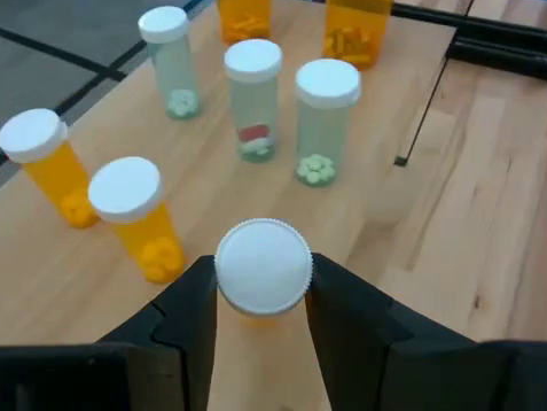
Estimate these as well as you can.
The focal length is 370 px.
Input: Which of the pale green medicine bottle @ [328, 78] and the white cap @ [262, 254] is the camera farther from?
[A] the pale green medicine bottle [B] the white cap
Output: A
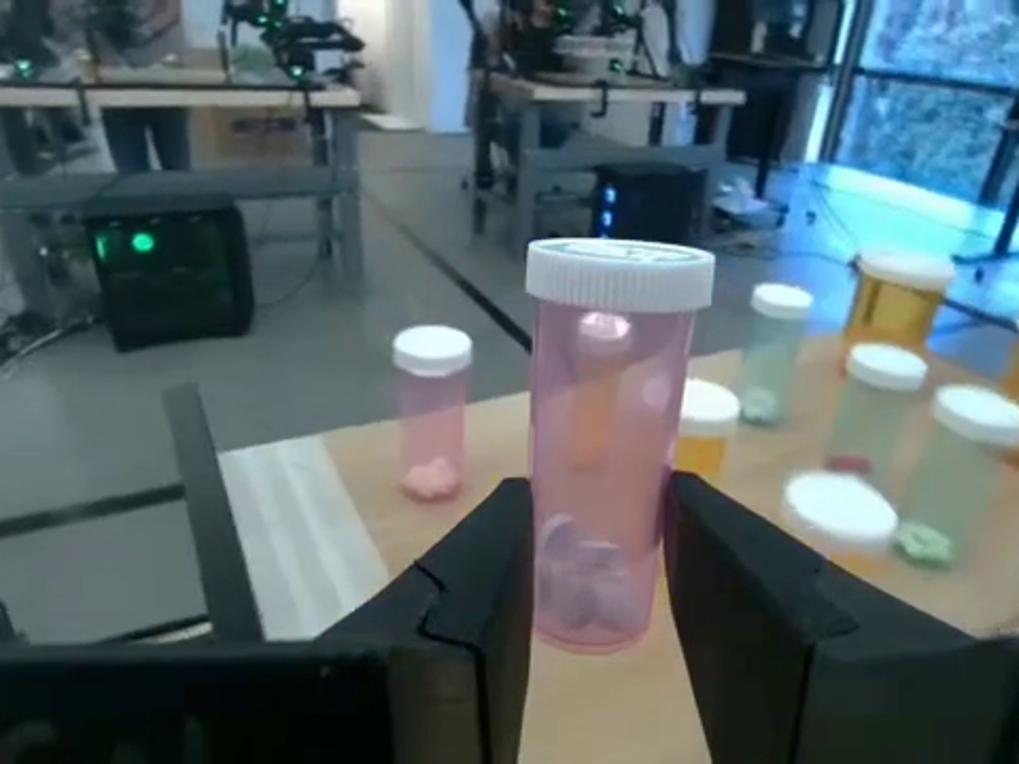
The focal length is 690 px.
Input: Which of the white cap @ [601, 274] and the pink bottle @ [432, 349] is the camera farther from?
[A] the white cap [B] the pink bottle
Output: B
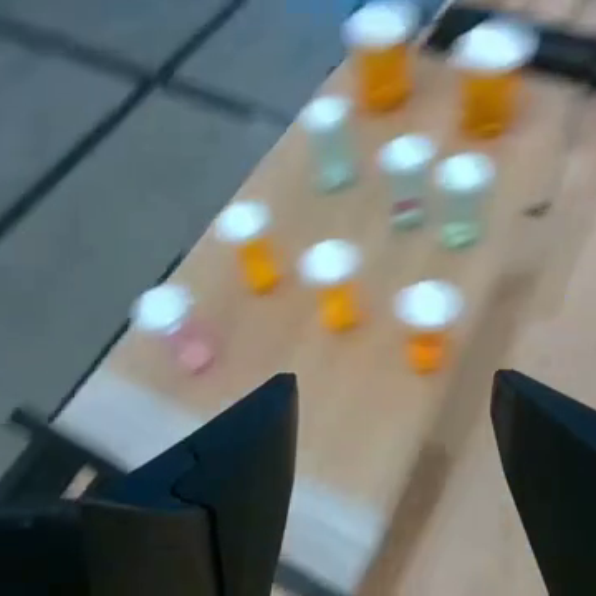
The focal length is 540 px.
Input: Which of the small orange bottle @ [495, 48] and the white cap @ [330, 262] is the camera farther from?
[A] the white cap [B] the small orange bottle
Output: B
